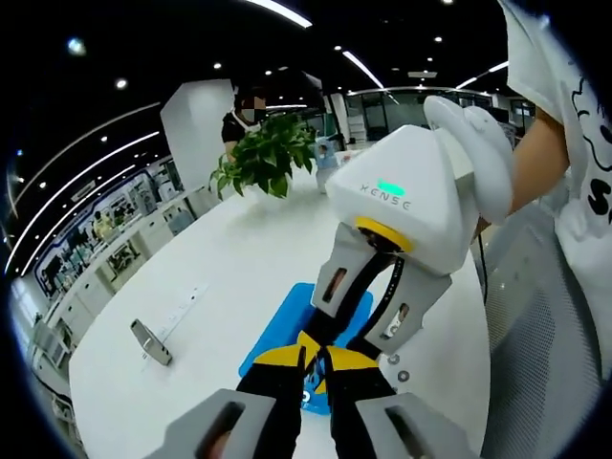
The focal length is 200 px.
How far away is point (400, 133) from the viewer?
6.6 centimetres

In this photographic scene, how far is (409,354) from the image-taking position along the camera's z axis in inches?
8.58

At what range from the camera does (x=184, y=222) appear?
9.386ft

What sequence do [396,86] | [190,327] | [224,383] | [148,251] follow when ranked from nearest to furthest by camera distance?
1. [224,383]
2. [190,327]
3. [148,251]
4. [396,86]

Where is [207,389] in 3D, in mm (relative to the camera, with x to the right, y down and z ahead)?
(-168, 222, 219)

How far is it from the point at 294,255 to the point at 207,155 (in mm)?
2701

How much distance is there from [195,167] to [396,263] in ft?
10.507

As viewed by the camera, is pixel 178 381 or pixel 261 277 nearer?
pixel 178 381

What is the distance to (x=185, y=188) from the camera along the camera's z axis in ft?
8.875

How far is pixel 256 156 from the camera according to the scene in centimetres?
55.0

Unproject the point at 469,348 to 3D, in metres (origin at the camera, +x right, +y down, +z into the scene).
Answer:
(0.208, 0.139, 0.188)

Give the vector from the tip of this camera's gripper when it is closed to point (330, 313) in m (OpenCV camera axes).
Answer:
(0.006, -0.012, 0.019)

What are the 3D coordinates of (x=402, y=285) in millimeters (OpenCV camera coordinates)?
(52, 24, 114)

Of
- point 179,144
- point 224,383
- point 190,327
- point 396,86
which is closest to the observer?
point 224,383

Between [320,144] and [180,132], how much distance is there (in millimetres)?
2802

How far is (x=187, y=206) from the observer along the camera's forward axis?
10.074ft

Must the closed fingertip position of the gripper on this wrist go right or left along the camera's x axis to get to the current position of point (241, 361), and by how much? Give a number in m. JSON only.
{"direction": "left", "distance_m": 0.120}

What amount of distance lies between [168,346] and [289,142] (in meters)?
0.646

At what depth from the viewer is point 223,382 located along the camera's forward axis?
230 mm

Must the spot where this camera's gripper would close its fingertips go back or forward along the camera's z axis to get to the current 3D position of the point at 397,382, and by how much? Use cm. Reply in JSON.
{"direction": "forward", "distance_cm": 7.5}

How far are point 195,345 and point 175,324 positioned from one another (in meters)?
0.104

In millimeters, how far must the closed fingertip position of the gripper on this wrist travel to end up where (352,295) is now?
36

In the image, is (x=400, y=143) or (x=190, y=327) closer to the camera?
(x=400, y=143)

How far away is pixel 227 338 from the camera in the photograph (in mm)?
303

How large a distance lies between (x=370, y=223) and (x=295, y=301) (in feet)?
0.812

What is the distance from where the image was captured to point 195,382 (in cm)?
23.1

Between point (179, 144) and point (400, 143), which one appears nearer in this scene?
point (400, 143)
